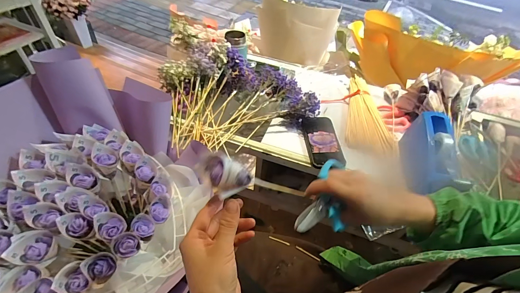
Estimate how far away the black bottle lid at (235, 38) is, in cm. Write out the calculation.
Edge pixels: (224, 38), (245, 38)
Actual size ≈ 6.0 cm
Size in the image = 245 - 224 = 21 px
Focal length ≈ 270 px
Distance = focal length × actual size / size in the image = 270 × 6.0 / 21 = 77.1 cm
